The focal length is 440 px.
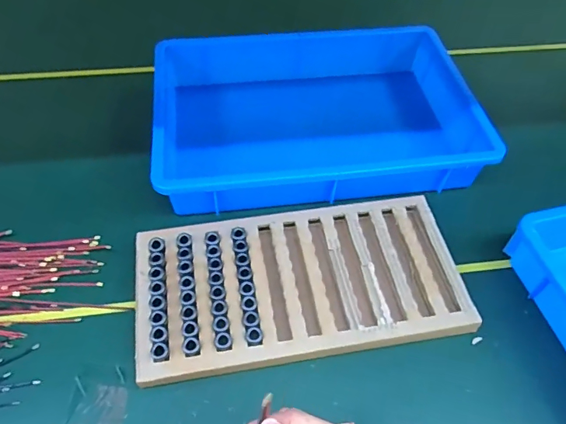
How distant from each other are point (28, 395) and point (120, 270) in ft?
0.50

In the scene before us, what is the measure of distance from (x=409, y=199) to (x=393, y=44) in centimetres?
27.9

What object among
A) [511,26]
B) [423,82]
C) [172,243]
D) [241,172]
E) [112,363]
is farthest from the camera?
[511,26]

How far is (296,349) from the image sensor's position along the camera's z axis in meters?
0.45

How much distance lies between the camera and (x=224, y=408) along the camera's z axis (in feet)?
1.42

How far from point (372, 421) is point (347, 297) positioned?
0.410ft

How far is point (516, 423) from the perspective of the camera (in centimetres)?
43.9

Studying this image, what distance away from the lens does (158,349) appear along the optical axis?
0.43 metres

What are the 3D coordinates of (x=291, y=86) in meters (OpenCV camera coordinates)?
(0.013, -0.208, 0.728)

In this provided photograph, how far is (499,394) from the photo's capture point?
1.486 ft

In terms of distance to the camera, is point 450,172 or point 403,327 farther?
point 450,172

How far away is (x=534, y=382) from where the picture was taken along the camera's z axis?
45.9 centimetres

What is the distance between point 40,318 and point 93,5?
0.85m

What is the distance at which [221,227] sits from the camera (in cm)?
52.0

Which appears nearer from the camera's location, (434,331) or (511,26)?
(434,331)

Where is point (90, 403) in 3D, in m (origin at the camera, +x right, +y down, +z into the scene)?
(-0.188, 0.187, 0.430)

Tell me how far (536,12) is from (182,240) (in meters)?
0.98

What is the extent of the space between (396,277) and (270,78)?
0.39 m

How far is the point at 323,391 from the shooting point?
0.44m

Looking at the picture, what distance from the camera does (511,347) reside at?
1.567 feet

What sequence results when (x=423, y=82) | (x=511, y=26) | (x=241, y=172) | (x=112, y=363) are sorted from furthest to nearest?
(x=511, y=26) > (x=423, y=82) > (x=241, y=172) > (x=112, y=363)

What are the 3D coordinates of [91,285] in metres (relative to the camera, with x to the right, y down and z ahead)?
(-0.220, 0.084, 0.506)

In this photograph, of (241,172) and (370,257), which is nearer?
(370,257)
